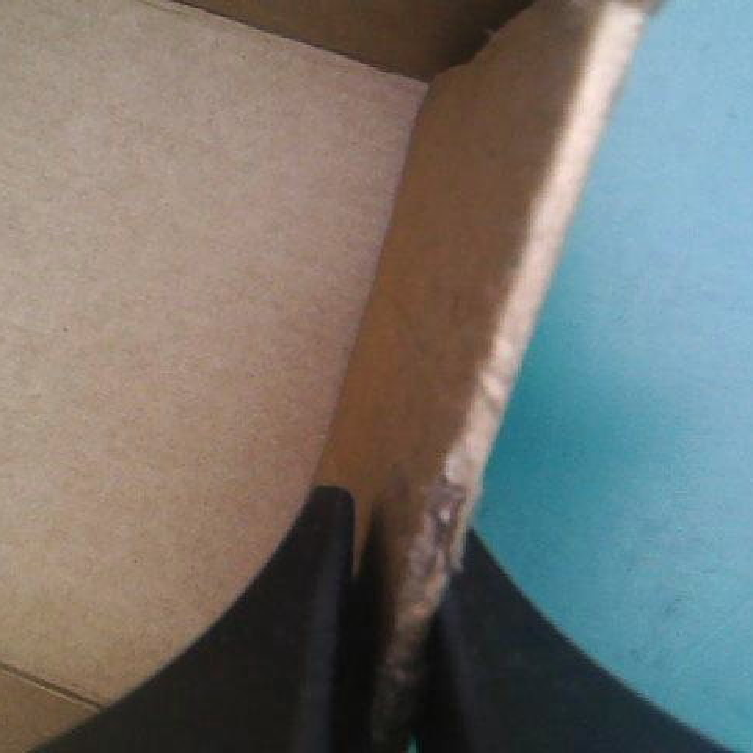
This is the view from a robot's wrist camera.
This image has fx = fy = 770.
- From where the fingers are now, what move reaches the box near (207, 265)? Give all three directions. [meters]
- 0.042m to the left, 0.023m up, 0.082m forward.
